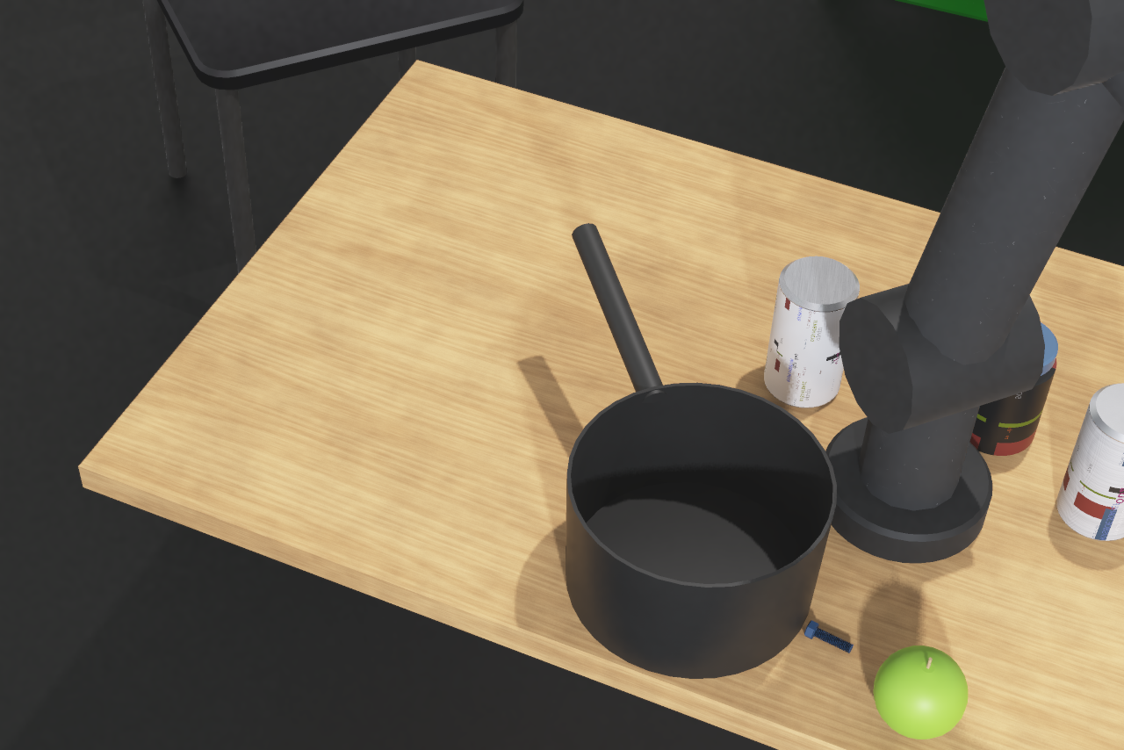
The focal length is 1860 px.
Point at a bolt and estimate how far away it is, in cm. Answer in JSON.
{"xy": [826, 637], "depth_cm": 140.8}
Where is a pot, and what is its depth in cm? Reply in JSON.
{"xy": [690, 513], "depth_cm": 149.5}
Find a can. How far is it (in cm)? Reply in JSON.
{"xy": [808, 331], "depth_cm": 151.7}
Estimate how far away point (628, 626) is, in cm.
136.5
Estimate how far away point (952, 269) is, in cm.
126.8
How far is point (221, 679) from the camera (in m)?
2.207
